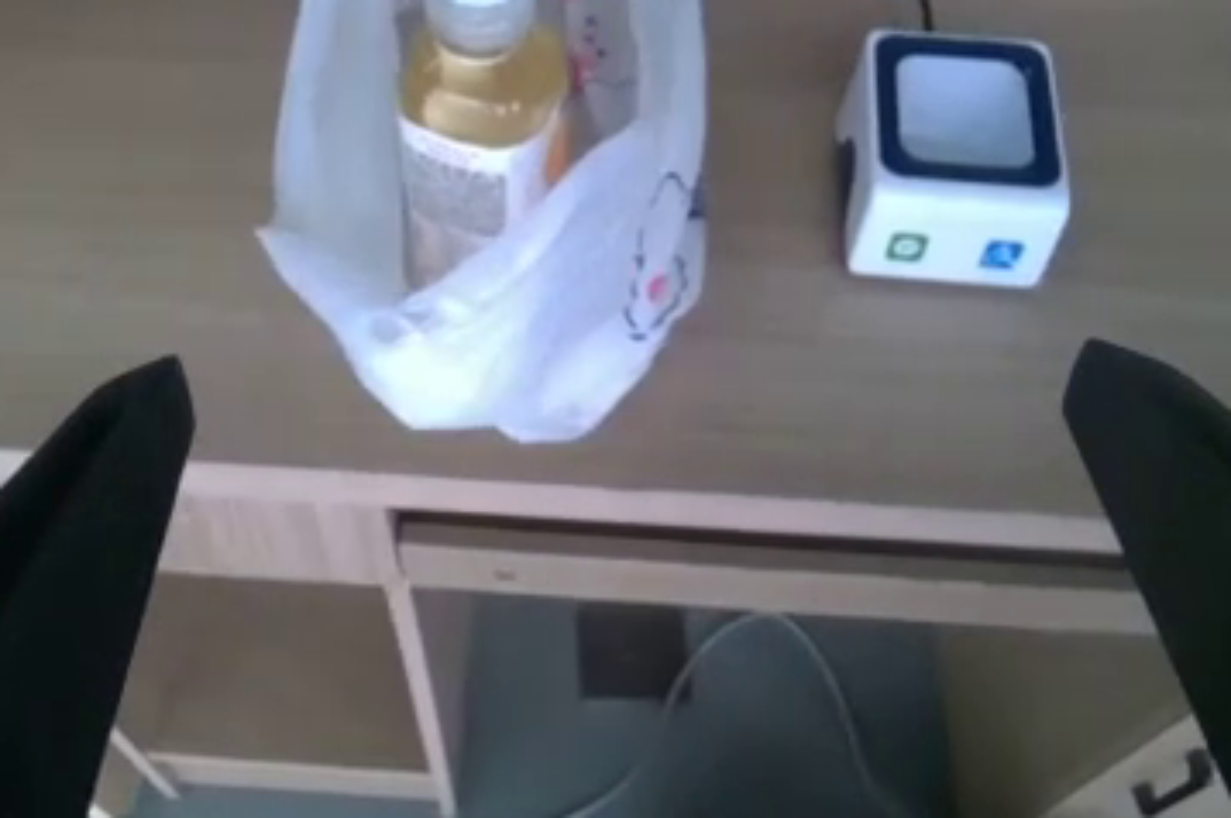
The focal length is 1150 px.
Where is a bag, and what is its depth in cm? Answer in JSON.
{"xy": [514, 348], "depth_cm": 41.9}
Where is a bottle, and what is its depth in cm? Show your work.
Position in the image: (486, 87)
Edges: (400, 116), (562, 116)
Apparent size = 562 − 400 = 162 px
Real size ≈ 6.2 cm
Depth = focal length × real size / apparent size = 1150 × 6.2 / 162 = 44.0 cm
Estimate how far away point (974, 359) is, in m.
0.535
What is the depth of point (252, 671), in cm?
107.9
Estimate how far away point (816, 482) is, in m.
0.497
